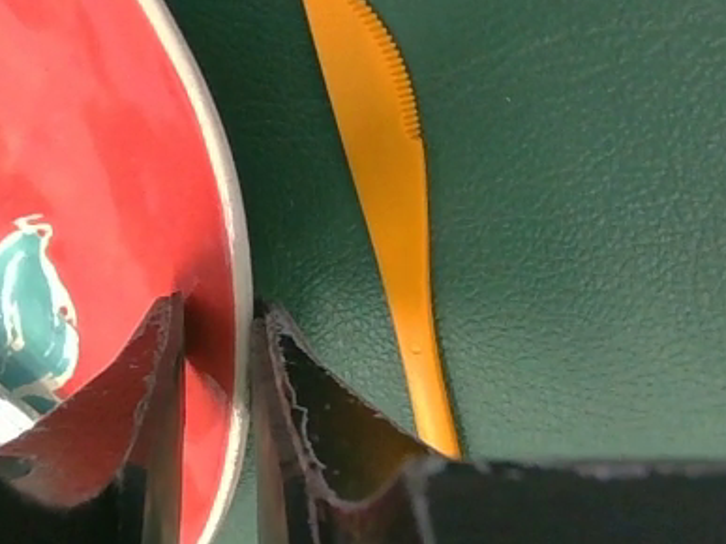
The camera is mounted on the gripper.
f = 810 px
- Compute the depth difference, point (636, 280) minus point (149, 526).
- 3.1 in
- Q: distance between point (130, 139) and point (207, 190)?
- 0.7 in
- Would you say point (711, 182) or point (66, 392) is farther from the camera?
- Point (66, 392)
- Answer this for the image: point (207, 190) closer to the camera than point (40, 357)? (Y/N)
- Y
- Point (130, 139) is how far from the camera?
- 5.6 in
